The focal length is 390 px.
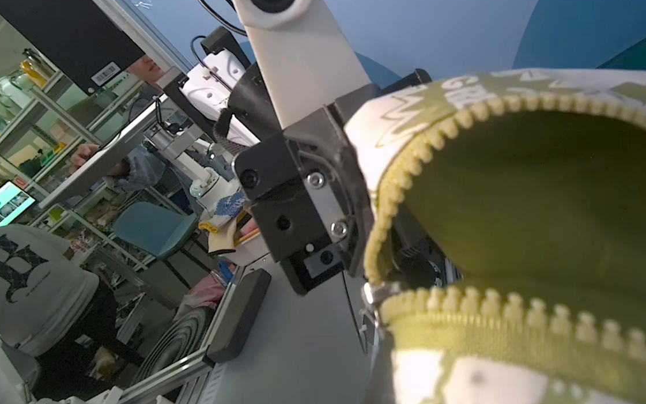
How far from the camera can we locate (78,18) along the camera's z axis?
2.671 ft

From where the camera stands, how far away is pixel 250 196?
170 mm

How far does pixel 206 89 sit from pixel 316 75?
357 mm

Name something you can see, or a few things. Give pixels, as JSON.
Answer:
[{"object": "metal slider", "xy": [370, 293]}]

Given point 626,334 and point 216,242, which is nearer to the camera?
point 626,334

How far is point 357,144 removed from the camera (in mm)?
105

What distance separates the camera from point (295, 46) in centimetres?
16.6

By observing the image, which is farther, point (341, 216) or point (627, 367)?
point (341, 216)

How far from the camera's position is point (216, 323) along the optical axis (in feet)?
2.947

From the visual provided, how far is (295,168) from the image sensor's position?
0.167 m

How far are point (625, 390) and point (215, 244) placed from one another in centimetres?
93.3

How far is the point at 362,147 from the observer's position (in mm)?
98

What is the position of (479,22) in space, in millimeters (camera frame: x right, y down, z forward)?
(261, -280, 583)

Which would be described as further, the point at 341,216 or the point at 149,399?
the point at 341,216

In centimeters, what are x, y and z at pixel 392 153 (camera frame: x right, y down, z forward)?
(1.5, -1.0, 7.9)

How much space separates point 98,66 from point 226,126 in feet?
1.646

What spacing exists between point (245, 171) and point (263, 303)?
2.338ft

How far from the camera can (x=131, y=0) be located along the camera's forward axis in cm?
68.8
